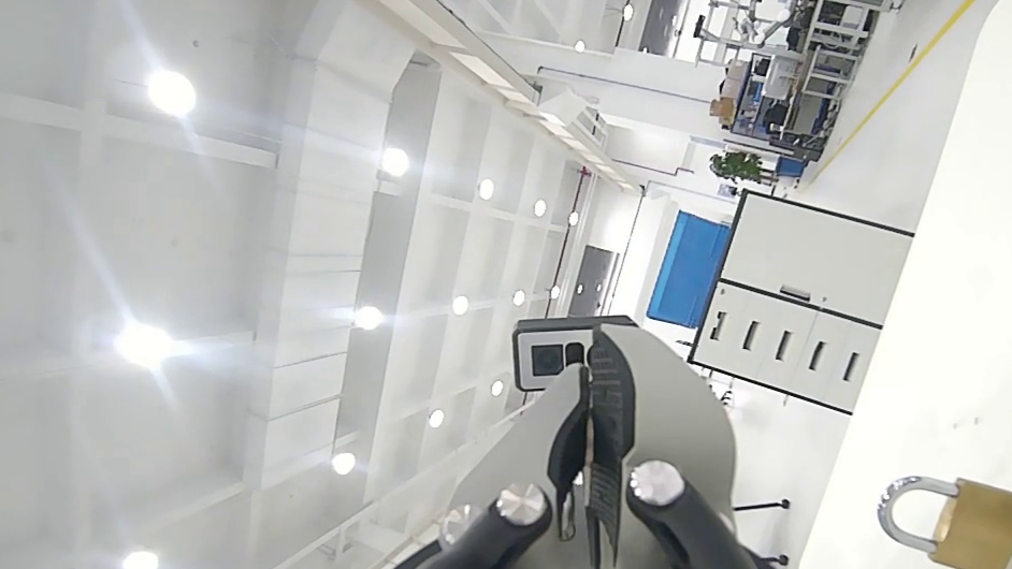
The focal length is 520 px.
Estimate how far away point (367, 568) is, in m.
5.154
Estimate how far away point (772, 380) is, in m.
1.950
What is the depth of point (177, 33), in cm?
248.1
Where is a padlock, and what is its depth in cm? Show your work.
Location: (982, 520)
Opposite edges: (938, 561), (962, 479)
Span in pixels = √((962 − 938)² + (561 − 479)²) = 85 px
Real span ≈ 4.2 cm
Distance from the camera = focal length × real span ÷ span in pixels = 520 × 4.2 ÷ 85 = 25.7 cm
